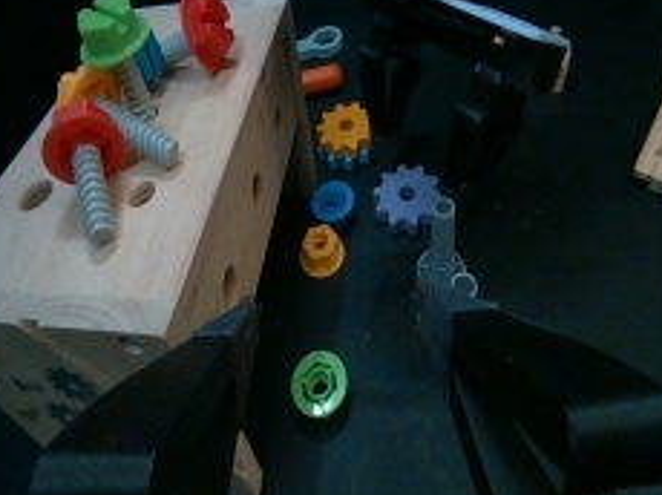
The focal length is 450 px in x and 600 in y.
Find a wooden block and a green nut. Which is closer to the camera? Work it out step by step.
Wooden block: at (50, 320), depth ≈ 17.2 cm
Green nut: at (318, 381), depth ≈ 27.6 cm
Depths: 17.2 < 27.6
Closer: wooden block
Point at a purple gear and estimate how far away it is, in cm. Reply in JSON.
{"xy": [407, 200], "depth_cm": 36.5}
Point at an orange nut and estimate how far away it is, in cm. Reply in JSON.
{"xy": [320, 251], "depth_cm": 33.6}
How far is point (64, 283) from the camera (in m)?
0.18
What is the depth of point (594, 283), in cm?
29.8
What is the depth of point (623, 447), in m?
0.07
